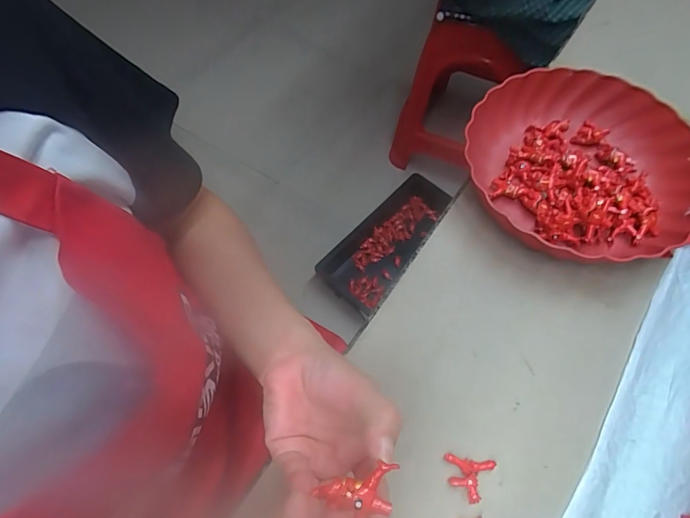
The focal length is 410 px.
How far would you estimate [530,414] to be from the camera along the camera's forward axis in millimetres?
342

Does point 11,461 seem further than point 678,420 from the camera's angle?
No

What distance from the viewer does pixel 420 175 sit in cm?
125.8

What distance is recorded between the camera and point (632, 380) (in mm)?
347

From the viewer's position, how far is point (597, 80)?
0.46m

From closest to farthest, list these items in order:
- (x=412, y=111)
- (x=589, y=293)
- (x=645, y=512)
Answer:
(x=645, y=512) → (x=589, y=293) → (x=412, y=111)

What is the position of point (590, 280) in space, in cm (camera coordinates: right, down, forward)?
(24.7, 2.3, 39.8)

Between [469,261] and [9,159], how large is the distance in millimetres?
359

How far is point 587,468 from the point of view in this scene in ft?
1.04

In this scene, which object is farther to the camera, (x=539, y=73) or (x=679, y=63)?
(x=679, y=63)

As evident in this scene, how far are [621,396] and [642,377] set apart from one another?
2.5cm

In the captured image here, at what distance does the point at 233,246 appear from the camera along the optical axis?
0.36 meters

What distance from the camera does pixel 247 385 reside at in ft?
1.27

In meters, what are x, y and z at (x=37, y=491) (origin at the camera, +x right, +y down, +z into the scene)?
(-0.131, 0.100, 0.172)

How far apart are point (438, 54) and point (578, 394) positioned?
0.96 meters

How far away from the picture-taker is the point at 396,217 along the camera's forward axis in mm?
1244

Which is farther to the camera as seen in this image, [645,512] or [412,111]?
[412,111]

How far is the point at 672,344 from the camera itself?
35.3 centimetres

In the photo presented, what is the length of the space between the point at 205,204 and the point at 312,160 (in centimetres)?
103.2

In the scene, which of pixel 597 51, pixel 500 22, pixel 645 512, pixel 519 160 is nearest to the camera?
pixel 645 512

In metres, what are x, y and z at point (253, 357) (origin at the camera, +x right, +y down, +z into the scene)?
(-0.062, 0.069, 0.278)

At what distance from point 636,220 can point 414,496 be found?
34.4 cm

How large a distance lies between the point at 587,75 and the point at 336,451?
0.47m
